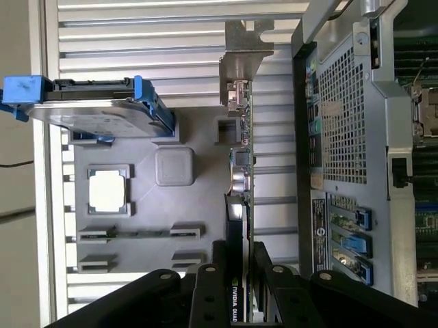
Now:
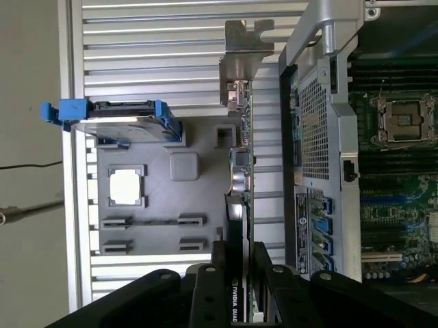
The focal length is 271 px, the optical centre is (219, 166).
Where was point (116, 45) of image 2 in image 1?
[97, 22]
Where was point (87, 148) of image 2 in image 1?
[63, 145]
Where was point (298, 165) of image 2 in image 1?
[316, 164]
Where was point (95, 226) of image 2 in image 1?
[72, 237]
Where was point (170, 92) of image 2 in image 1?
[161, 78]
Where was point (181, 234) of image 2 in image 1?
[175, 248]
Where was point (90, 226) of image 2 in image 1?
[66, 238]
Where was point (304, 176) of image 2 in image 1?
[326, 179]
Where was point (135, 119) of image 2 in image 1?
[108, 103]
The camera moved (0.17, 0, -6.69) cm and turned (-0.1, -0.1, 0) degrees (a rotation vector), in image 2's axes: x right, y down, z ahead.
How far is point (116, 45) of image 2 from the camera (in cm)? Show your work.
Same point in image 1: (97, 22)
Lens distortion: small
Without the rotation = (97, 22) rotated by (0.1, 0.1, 0) degrees = (97, 22)
Disparity in y = 22 - 45 = -23 px
Pixels from centre = 22 - 166 = -144 px
Depth = (focal length * move down - pixels from centre * move ahead) / disparity = (271 * 0 - (-144) * (-6.69)) / (-23) = (0 - 963.36) / (-23) = -963.36 / (-23) = 41.9 cm
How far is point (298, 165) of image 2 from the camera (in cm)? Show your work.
Same point in image 1: (316, 164)
Lens distortion: small
Without the rotation = (316, 164) rotated by (0.1, 0.1, 0) degrees = (317, 164)
Disparity in x = 317 - 298 = 19 px
Pixels from centre = 317 - 219 = 98 px
Depth = (focal length * move right - pixels from centre * move ahead) / disparity = (271 * 0.17 - 98 * (-6.69)) / 19 = (46.07 - (-655.62)) / 19 = 701.69 / 19 = 36.9 cm
